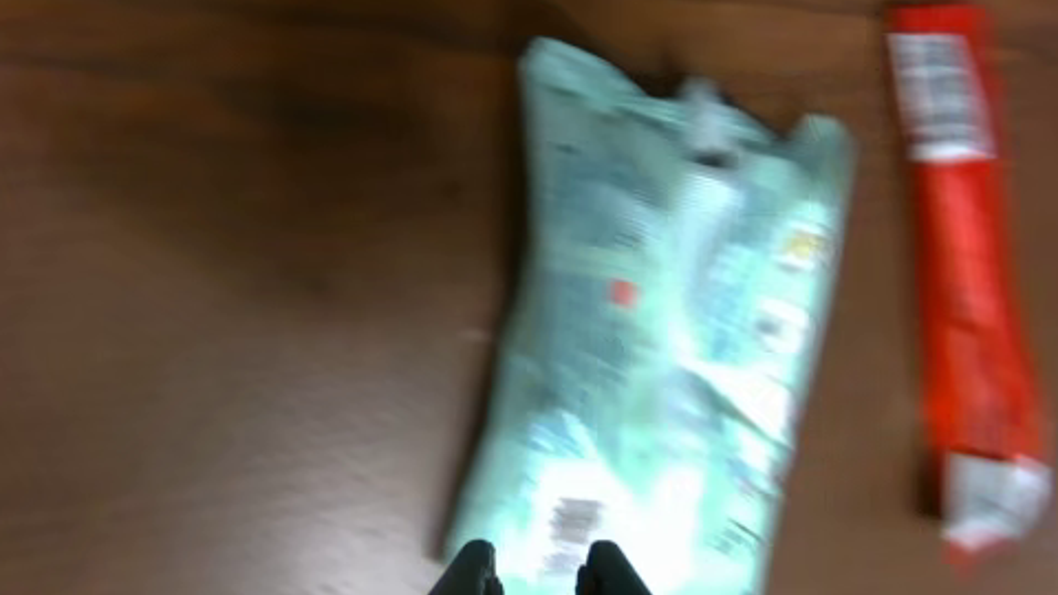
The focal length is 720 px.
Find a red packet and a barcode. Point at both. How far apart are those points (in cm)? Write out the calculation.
Red packet: at (979, 380), depth ≈ 19.2 cm
Barcode: at (940, 98), depth ≈ 18.6 cm
Offset across the image ≈ 7.6 cm
Depth offset = 19.2 - 18.6 = 0.6 cm
Total distance = sqrt(offset across the image^2 + depth offset^2) = sqrt(7.6^2 + 0.6^2) = 7.6 cm
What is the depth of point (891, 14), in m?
0.187
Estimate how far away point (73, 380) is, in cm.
15.7
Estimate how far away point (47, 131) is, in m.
0.149
